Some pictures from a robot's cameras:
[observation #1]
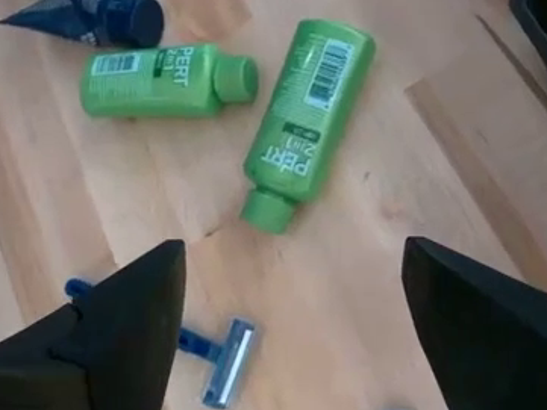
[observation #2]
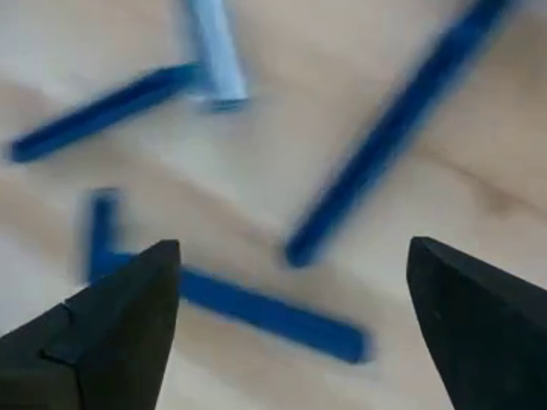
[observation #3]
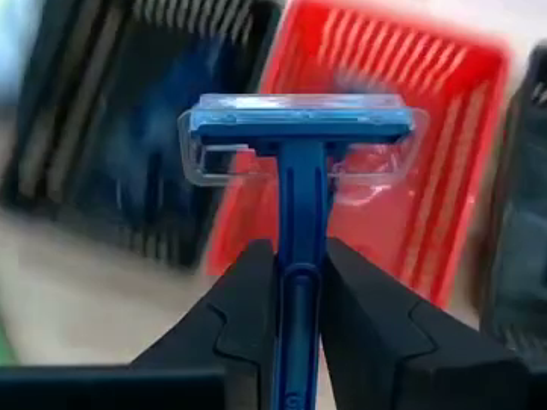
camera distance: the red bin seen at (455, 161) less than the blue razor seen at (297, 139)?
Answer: No
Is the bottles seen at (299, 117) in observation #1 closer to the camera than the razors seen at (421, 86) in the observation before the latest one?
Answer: No
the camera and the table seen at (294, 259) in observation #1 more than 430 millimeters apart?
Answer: No
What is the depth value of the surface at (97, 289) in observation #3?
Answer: Around 294 millimeters
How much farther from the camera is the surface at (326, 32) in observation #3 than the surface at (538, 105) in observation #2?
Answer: 140 millimeters
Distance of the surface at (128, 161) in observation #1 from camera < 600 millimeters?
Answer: Yes
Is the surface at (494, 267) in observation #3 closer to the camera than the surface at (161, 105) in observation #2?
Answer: No
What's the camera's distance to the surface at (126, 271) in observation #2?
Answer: Around 87 millimeters
